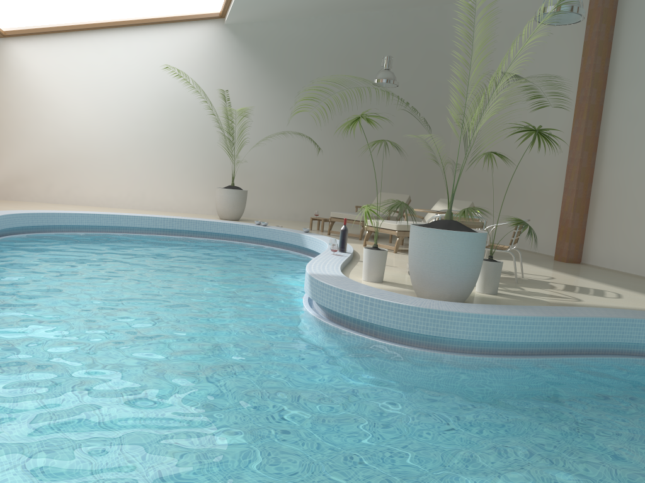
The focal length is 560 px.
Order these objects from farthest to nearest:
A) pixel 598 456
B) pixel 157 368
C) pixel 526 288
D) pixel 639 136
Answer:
pixel 639 136
pixel 526 288
pixel 157 368
pixel 598 456

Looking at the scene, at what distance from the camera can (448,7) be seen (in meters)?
13.4

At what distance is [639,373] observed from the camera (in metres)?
4.16

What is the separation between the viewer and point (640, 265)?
814 cm

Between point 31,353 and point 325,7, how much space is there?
10.4 m

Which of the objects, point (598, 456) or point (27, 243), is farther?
point (27, 243)

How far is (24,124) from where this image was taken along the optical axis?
36.9 ft

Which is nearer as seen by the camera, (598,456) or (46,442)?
(46,442)

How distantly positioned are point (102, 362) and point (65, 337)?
584 millimetres

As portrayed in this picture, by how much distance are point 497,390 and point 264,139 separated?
9.93m

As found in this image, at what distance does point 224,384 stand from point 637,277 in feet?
23.5

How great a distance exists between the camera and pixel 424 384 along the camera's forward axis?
3.48 metres

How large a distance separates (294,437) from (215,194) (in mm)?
10284

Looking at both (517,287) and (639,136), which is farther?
(639,136)

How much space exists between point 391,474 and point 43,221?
801cm

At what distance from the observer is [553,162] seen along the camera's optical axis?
10116mm

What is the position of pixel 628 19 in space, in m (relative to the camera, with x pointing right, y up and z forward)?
(4.73, 3.45, 8.64)

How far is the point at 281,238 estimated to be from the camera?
955 centimetres

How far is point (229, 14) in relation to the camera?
36.9 ft

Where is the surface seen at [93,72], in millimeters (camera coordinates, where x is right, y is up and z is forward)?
(-4702, 3473, 11471)

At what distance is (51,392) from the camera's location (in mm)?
2847

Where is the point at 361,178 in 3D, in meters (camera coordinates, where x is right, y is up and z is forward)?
(0.94, 1.49, 13.31)

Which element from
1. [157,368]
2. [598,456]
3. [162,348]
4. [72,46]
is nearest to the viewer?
[598,456]
